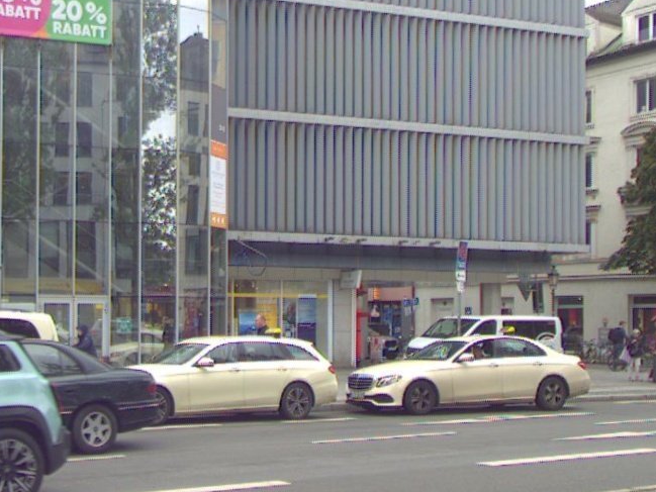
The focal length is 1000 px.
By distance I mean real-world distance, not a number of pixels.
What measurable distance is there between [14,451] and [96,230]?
5960 cm

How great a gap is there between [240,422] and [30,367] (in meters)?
7.61

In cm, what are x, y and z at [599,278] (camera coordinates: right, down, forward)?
(1335, 168, 5524)

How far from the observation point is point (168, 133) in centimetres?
2634

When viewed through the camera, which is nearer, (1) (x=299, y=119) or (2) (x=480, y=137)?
(1) (x=299, y=119)

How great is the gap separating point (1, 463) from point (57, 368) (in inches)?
37.3

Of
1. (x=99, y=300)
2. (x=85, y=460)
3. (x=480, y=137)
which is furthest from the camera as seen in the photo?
(x=480, y=137)

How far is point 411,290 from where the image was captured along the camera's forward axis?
61.5m

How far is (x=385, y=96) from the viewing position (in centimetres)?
3768

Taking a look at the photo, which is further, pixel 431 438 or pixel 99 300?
pixel 99 300

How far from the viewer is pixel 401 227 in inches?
1482

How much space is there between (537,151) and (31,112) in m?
21.5

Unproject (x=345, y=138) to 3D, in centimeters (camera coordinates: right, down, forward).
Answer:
(44, -357, 3590)

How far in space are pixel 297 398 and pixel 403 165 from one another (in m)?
20.3

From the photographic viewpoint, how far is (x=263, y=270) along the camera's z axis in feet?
118

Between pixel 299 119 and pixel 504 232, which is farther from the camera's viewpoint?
pixel 504 232

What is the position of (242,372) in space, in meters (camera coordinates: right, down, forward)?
(-1.51, 2.11, 17.34)

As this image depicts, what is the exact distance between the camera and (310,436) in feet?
43.7

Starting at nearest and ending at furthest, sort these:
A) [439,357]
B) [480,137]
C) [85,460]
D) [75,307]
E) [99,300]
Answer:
[85,460] → [439,357] → [99,300] → [75,307] → [480,137]

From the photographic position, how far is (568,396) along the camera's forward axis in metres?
21.9

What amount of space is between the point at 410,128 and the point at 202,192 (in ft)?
40.9

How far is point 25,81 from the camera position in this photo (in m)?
24.8

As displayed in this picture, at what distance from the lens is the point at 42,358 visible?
8.24 metres
